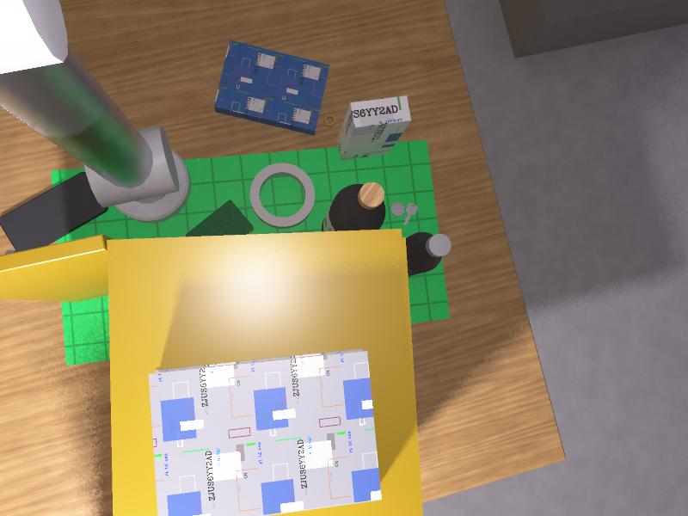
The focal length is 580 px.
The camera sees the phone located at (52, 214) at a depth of 92.8cm.
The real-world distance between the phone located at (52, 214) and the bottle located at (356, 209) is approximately 52.0cm.
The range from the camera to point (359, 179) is 99.9cm.
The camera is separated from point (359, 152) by 96.2cm.
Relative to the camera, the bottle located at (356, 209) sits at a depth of 73.8cm.
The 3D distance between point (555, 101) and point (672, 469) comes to 127.0cm.
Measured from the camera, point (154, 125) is 96.9cm away.
